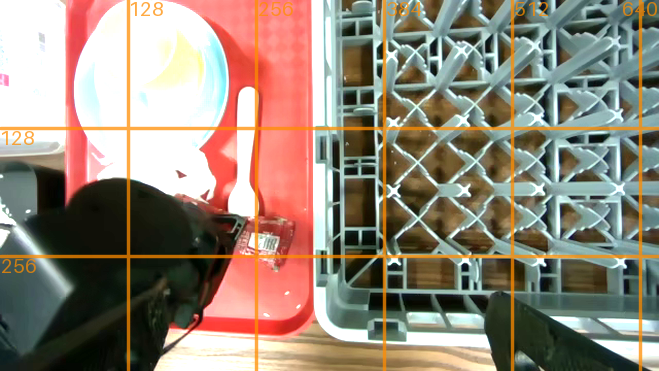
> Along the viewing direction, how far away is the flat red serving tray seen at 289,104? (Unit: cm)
36.7 cm from the camera.
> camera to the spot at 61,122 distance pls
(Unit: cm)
Approximately 39.3 cm.
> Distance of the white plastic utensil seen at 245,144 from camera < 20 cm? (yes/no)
No
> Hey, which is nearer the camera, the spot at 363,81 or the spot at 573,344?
The spot at 573,344.
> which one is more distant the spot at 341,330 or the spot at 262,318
The spot at 262,318 is farther.
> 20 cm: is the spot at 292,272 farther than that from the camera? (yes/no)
Yes
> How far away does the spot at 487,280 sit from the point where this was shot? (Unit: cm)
Somewhere near 33.5 cm.
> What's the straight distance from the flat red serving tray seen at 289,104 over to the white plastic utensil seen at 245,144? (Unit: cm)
Close to 6.5 cm.
